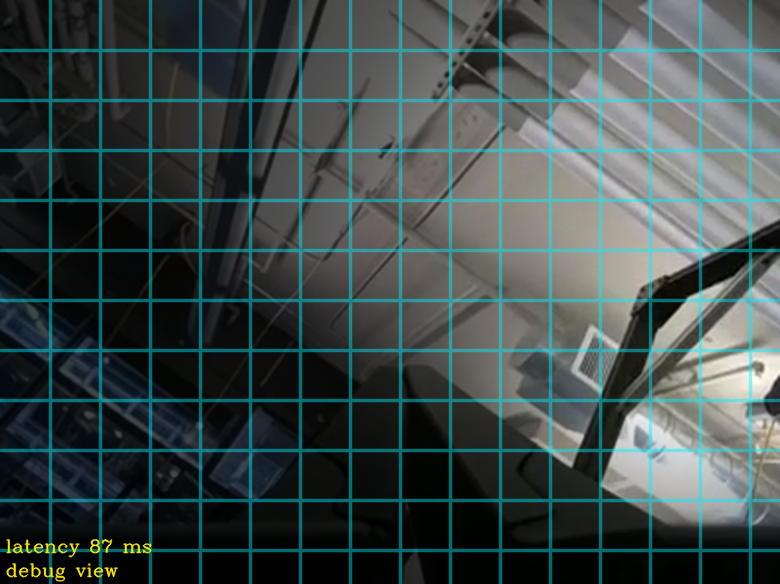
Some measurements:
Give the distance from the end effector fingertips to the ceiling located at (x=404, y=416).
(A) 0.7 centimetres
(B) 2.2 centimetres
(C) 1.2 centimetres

B

